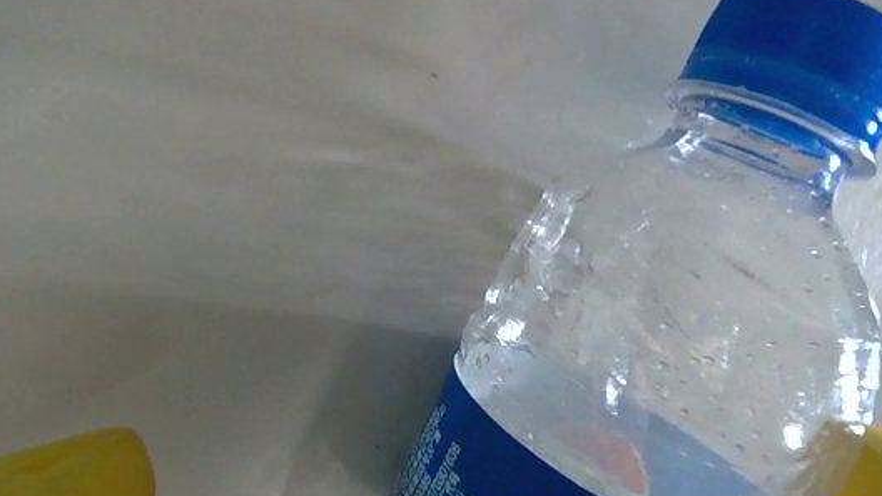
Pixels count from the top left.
### The bottle at pixel <653, 415> would end up on which side, right or left, if the picture were turned through 360°?
a. right
b. left
a

### Turning the camera which way, left or right, would succeed in moving the blue cap at pixel <805, 47> toward the centre of the frame?
a. right
b. left
a

### Which direction, as seen by the camera, would carry the blue cap at pixel <805, 47> toward the bottle at pixel <653, 415> rather than away from it: left or right?
a. left
b. right
a

